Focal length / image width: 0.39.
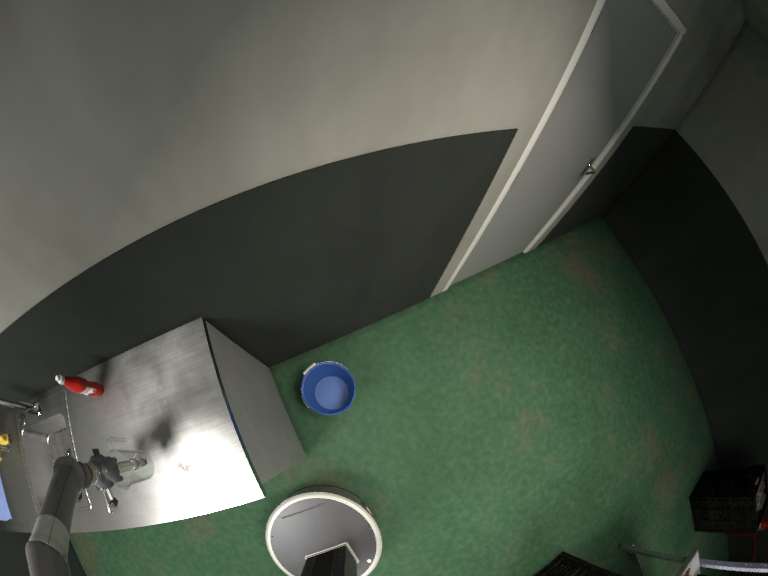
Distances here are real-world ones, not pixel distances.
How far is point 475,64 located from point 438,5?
0.635 ft

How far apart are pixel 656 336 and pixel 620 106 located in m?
2.37

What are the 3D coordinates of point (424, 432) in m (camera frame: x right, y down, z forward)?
(0.241, 0.860, 1.626)

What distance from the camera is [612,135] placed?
45.01 inches

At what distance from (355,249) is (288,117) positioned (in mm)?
576

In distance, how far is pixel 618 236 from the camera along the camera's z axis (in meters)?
2.51

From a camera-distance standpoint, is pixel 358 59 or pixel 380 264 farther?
pixel 380 264

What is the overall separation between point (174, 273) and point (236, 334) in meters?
0.53

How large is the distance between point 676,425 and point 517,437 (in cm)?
200.1

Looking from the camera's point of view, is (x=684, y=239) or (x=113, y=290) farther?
(x=684, y=239)

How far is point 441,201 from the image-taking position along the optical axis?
100.0 cm

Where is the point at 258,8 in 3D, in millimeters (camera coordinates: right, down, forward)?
(-183, -408, 272)

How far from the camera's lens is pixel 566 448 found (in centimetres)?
160.7

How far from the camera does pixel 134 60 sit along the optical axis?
0.756ft

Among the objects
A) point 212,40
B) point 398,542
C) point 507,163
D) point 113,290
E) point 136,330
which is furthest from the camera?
point 398,542

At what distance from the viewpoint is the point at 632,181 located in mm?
2104

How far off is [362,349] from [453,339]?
0.59 meters

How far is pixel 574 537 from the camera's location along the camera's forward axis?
129.4 cm

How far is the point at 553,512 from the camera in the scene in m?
1.40

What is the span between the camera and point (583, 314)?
2080mm

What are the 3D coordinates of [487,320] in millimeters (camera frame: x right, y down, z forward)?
(718, 225, 1981)

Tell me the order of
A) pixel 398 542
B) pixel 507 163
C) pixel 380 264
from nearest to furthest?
pixel 507 163
pixel 380 264
pixel 398 542

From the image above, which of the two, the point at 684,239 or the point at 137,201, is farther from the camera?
the point at 684,239
